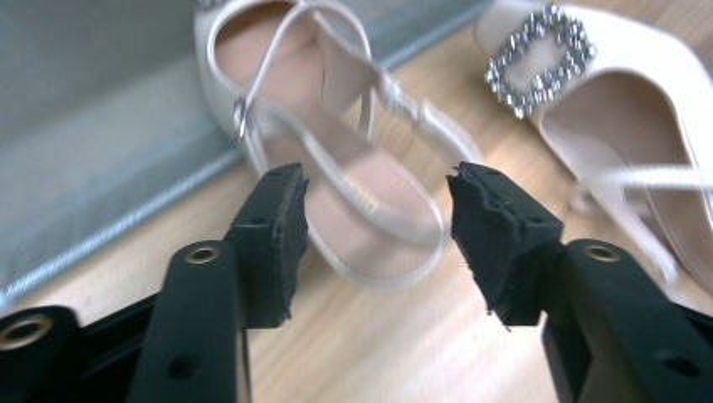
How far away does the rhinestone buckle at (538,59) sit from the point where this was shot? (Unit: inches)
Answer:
About 8.0 in.
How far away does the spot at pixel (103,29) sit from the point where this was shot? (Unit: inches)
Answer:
About 9.6 in.
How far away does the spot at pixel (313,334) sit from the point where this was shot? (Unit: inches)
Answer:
About 7.6 in.
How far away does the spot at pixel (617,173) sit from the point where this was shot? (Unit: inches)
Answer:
About 7.4 in.
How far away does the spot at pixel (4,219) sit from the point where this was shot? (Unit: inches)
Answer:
About 7.6 in.
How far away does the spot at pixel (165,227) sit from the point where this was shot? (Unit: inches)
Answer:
About 8.0 in.
